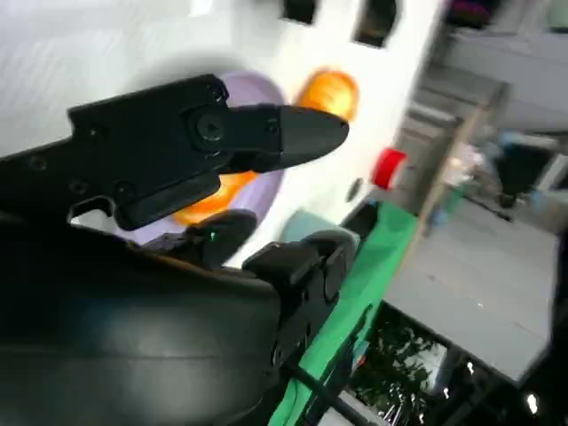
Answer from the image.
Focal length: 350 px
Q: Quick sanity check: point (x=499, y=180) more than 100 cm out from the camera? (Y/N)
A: Y
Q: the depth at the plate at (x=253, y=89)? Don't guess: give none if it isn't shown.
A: about 29 cm
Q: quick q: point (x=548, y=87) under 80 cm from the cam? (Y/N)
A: N
